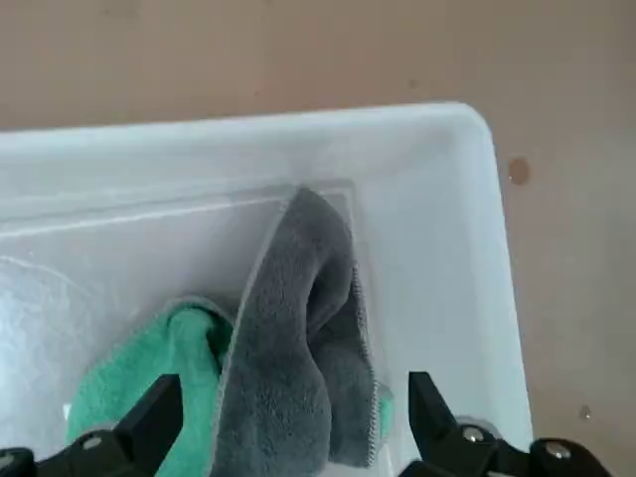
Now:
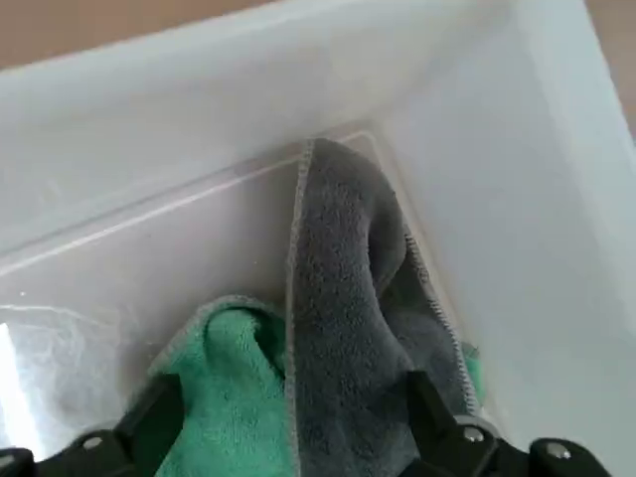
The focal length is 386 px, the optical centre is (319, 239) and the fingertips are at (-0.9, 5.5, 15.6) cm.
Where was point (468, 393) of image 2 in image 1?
[374, 427]
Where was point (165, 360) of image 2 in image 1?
[130, 335]
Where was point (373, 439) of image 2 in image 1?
[275, 439]
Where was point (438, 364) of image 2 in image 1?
[355, 397]
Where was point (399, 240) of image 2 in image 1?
[344, 287]
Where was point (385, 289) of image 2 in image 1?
[324, 321]
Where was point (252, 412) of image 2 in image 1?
[189, 395]
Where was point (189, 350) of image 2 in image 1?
[151, 332]
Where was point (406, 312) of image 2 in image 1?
[338, 347]
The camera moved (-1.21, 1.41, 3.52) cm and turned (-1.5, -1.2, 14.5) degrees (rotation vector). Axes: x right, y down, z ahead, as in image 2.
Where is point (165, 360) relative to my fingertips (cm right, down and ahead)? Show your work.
Match in image 1: (130, 335)
Lens distortion: small
Corrected for the turn = (130, 335) rotated by (1.5, 1.2, -14.5) degrees = (169, 366)
Disparity in y = 366 - 360 = 6 px, too small to triangulate
Estimated depth ≈ 14.9 cm
Right of the camera = (x - centre x) × depth / focal length = (165 - 319) × 14.9 / 386 = -5.9 cm
Down from the camera = (y - centre y) × depth / focal length = (360 - 239) × 14.9 / 386 = 4.7 cm
From the fingertips = (right, down, depth) - fingertips = (-5.9, 4.7, 14.9) - (-0.9, 5.5, 15.6) = (-5.0, -0.8, -0.7) cm
Between the fingers? no
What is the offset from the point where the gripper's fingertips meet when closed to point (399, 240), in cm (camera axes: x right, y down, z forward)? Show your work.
Match in image 1: (344, 287)
Lens distortion: small
Corrected for the turn = (344, 287) rotated by (1.5, 1.2, -14.5) degrees = (362, 268)
Disparity in x = 362 - 399 = -37 px
Pixels from centre = 362 - 319 = 43 px
Depth = (focal length × move right - pixels from centre × move ahead) / disparity = (386 × (-1.21) - 43 × 3.52) / (-37) = (-467.06 - 151.36) / (-37) = -618.42 / (-37) = 16.7 cm
Right of the camera = (x - centre x) × depth / focal length = (399 - 319) × 16.7 / 386 = 3.5 cm
Down from the camera = (y - centre y) × depth / focal length = (240 - 239) × 16.7 / 386 = 0.0 cm
From the fingertips = (right, down, depth) - fingertips = (3.5, 0.0, 16.7) - (-0.9, 5.5, 15.6) = (4.4, -5.5, 1.1) cm
Between the fingers? no
